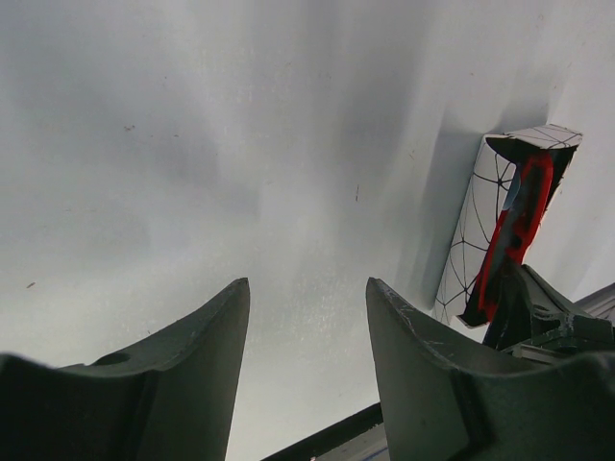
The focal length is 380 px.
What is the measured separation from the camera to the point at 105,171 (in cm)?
13.4

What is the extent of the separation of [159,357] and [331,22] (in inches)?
5.48

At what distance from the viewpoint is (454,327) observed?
1.018 feet

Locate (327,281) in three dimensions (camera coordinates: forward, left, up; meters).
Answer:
(0.230, -0.010, -0.030)

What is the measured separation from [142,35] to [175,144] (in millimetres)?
38

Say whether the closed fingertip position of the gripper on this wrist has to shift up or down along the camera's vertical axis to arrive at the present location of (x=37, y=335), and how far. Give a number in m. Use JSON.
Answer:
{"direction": "down", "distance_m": 0.024}

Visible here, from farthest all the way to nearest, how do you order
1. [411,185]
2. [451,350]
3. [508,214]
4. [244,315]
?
1. [508,214]
2. [411,185]
3. [244,315]
4. [451,350]

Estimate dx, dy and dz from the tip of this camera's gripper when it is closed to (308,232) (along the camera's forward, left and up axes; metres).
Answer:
(0.052, -0.001, 0.018)

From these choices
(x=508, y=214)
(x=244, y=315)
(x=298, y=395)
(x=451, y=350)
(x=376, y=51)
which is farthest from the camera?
(x=298, y=395)

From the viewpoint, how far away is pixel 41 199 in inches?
5.05

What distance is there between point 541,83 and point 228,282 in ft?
0.767

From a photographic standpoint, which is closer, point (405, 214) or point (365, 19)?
point (365, 19)

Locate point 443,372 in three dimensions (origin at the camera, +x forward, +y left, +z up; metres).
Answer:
(0.063, -0.023, -0.024)

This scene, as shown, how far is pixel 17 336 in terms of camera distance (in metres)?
0.147

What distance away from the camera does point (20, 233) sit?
0.130 m

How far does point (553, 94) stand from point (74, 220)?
29.3 cm

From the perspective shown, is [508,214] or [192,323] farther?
[508,214]

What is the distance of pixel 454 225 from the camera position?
27.3cm

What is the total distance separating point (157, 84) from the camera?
12.9cm

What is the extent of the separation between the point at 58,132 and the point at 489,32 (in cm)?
20.6

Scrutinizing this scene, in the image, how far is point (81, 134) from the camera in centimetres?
12.5

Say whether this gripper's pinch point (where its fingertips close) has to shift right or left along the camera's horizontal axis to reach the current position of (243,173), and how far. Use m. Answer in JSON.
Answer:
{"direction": "left", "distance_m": 0.027}

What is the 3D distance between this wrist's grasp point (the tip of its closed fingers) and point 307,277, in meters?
0.069

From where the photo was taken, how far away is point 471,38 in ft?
0.632

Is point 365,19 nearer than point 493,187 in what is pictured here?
Yes

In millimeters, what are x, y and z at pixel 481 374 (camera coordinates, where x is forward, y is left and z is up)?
(50, -23, -19)

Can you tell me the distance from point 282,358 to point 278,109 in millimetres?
161
